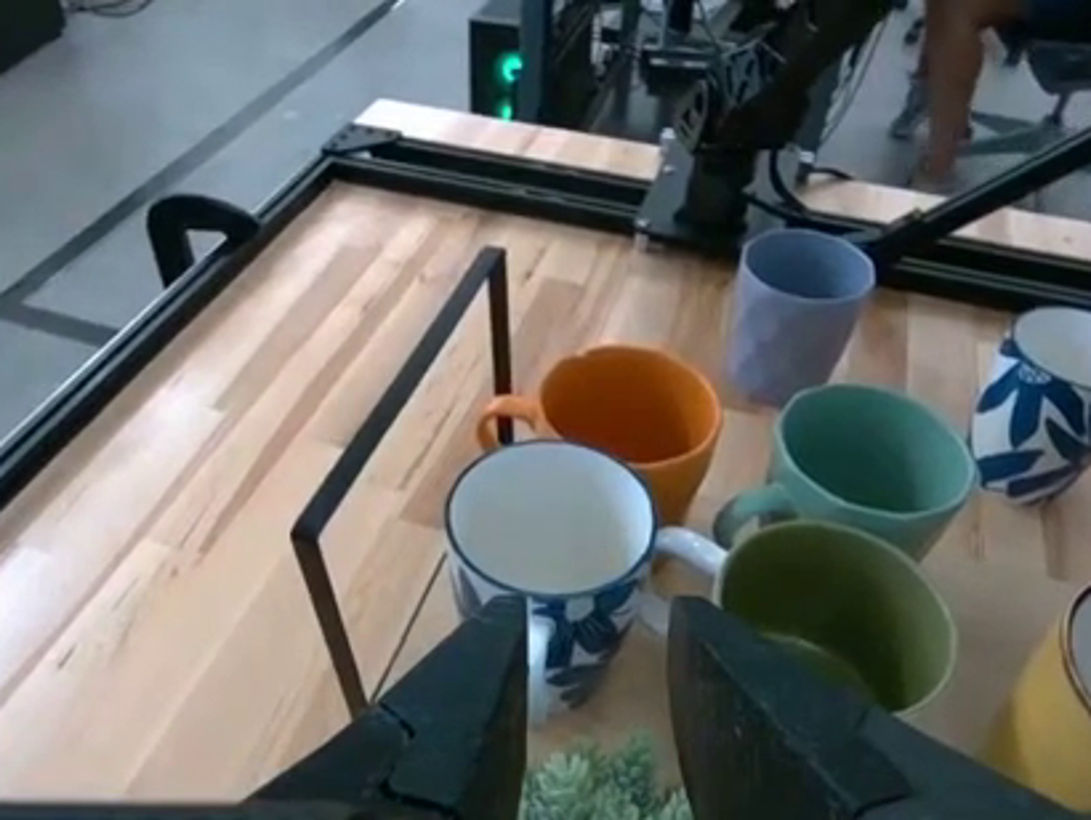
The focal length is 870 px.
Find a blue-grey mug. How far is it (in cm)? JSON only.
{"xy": [804, 270], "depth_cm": 60.9}
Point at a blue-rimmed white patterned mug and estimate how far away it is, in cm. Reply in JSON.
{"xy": [552, 507], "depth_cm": 36.1}
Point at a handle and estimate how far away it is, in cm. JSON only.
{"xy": [509, 408], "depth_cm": 42.4}
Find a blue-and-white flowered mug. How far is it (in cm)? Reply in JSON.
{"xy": [1076, 368], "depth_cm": 49.5}
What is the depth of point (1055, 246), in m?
0.782
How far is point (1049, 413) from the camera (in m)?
0.503
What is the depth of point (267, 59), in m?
3.273
